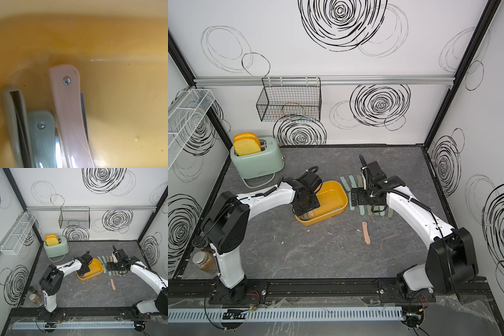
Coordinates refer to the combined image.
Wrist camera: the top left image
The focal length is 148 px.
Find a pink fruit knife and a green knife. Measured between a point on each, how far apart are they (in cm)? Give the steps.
Pink fruit knife: at (71, 131), depth ≈ 11.3 cm
Green knife: at (47, 161), depth ≈ 11.7 cm
Gap across the image ≈ 3.0 cm
Depth gap = 11.7 − 11.3 = 0.4 cm
Distance = √(gap across the image² + depth gap²) = √(3.0² + 0.4²) = 3.0 cm
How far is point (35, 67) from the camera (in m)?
0.11
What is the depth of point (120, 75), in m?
0.12
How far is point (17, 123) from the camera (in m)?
0.10
